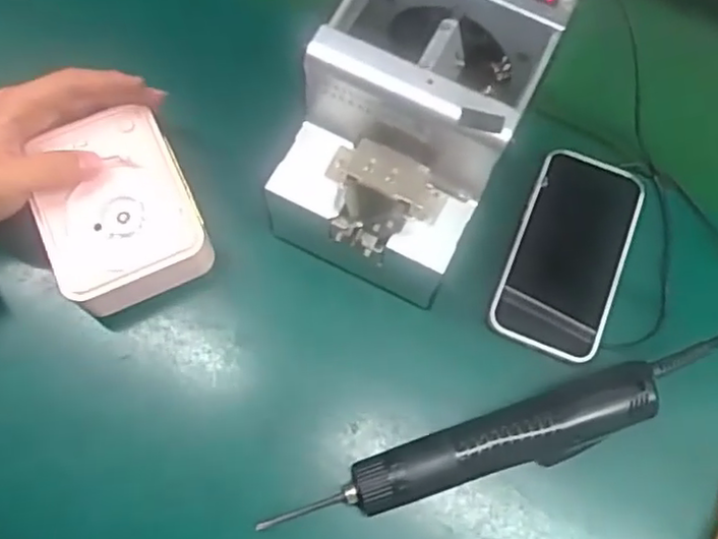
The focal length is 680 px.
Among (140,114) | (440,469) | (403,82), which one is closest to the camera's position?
(403,82)

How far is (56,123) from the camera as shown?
0.458m

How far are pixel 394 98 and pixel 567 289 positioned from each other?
0.189 metres

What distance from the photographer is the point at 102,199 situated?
0.447 meters

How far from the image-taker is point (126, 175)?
0.452 m

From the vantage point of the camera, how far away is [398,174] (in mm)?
397

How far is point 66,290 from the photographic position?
0.427m

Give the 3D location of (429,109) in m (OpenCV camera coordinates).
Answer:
(0.038, -0.087, 0.368)

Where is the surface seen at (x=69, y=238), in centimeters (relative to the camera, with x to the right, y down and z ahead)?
(-18.9, -2.0, 44.2)

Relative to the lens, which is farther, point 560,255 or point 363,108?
point 560,255

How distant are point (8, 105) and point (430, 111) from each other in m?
0.262

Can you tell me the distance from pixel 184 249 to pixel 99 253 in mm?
55

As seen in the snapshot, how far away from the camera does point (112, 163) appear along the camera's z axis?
0.451 metres

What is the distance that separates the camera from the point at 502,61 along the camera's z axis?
43.0cm

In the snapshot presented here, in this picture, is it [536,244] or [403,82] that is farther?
[536,244]

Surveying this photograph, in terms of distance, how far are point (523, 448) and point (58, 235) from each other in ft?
1.081

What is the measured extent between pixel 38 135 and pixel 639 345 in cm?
43.4

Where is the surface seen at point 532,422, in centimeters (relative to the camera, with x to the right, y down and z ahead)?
(10.9, 9.6, 42.4)

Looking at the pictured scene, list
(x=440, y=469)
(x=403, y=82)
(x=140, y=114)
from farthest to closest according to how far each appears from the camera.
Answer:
(x=140, y=114), (x=440, y=469), (x=403, y=82)

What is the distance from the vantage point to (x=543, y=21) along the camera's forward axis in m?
0.385

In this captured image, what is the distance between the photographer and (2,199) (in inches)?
16.79

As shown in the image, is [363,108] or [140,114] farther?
[140,114]

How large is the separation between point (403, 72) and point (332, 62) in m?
0.040
